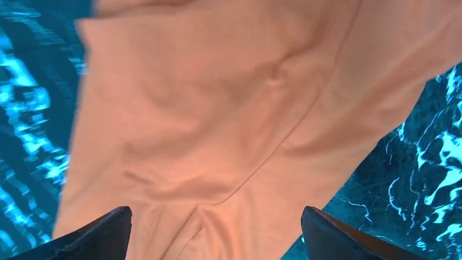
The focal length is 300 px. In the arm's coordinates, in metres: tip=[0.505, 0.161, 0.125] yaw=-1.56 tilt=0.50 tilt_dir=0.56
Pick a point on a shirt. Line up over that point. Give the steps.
Shirt: at (231, 141)
Where the gripper would land: (251, 146)
Offset right in the picture ≈ -0.016 m
Offset up in the picture ≈ 0.002 m
Picture right, in the arm's axes = (cos(yaw), sin(yaw)) = (cos(-1.56), sin(-1.56)) = (0.011, -1.000)
Picture up, in the arm's axes = (-sin(yaw), cos(yaw)) = (1.000, 0.011)
Move = offset right × picture right + offset up × picture up = -0.016 × (0.011, -1.000) + 0.002 × (1.000, 0.011) = (0.002, 0.016) m
New position = tip + move = (0.505, 0.161) + (0.002, 0.016) = (0.507, 0.177) m
Distance to move = √(0.002² + 0.016²) = 0.016 m
Already lined up (within 0.02 m)? 0.016 < 0.02, so yes
